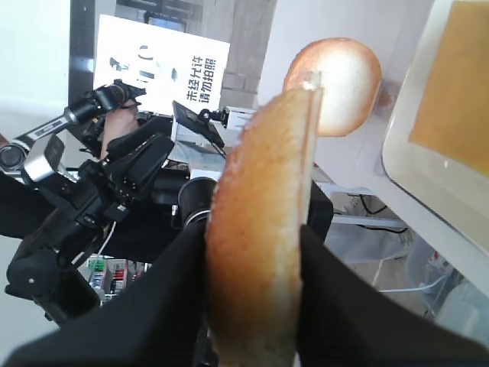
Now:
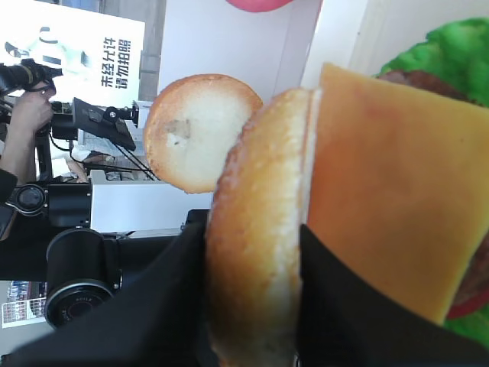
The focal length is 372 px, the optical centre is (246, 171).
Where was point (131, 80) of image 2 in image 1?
[212, 95]
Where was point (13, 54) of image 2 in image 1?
[115, 68]
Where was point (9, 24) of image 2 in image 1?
[114, 41]
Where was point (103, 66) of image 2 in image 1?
[190, 81]
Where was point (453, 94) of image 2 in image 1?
out of view
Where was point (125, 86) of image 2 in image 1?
[207, 100]
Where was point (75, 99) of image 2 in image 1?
[174, 102]
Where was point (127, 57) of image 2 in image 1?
[212, 75]
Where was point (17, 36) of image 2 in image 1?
[119, 53]
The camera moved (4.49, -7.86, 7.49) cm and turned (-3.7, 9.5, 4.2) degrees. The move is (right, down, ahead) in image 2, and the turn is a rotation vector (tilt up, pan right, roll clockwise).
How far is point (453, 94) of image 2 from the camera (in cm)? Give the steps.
In image 1: out of view, so can't triangulate
Depth ≈ 12.9 cm
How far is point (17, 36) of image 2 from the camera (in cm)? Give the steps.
In image 1: (119, 53)
Lens distortion: small
Corrected for the turn = (119, 53) rotated by (3.7, -9.5, -4.2) degrees = (31, 29)
Shift in x = 31 - 17 = 14 px
Pixels from centre = 31 - 246 = -215 px
Depth = (focal length × move right - pixels from centre × move ahead) / shift = (372 × 4.49 - (-215) × 7.49) / 14 = (1670.28 - (-1610.35)) / 14 = 3280.63 / 14 = 234.3 cm
